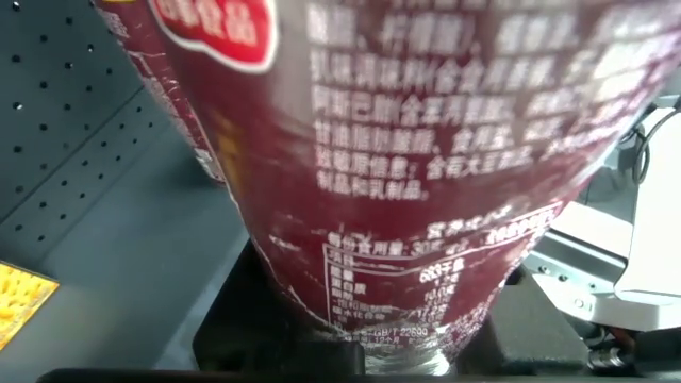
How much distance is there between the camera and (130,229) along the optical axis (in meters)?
0.320

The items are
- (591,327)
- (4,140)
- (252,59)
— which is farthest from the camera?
(591,327)

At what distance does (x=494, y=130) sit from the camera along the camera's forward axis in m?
0.035

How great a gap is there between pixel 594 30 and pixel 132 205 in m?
0.372

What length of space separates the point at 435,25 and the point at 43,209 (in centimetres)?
36.3

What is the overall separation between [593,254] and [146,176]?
1.658 ft

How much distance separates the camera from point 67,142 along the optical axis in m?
0.290

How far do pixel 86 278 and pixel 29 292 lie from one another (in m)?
0.037

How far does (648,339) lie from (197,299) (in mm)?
435

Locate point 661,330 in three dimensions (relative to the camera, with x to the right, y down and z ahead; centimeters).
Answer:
(31.8, 13.3, 34.0)

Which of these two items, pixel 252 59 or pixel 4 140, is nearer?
pixel 252 59

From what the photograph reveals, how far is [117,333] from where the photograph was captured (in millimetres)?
280

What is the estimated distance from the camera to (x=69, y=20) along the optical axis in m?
0.260

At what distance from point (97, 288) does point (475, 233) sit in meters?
0.341

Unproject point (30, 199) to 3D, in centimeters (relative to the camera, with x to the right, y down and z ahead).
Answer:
(-25.0, 0.3, 27.6)

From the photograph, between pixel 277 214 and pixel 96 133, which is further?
pixel 96 133

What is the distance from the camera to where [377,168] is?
0.127 feet

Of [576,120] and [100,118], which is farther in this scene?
[100,118]

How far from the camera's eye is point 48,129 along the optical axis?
275 mm

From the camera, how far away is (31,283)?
0.266 m

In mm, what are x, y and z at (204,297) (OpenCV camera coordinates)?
(-118, 89, 301)

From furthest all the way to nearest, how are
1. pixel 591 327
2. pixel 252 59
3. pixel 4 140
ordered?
pixel 591 327, pixel 4 140, pixel 252 59

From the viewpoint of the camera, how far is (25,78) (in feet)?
0.821
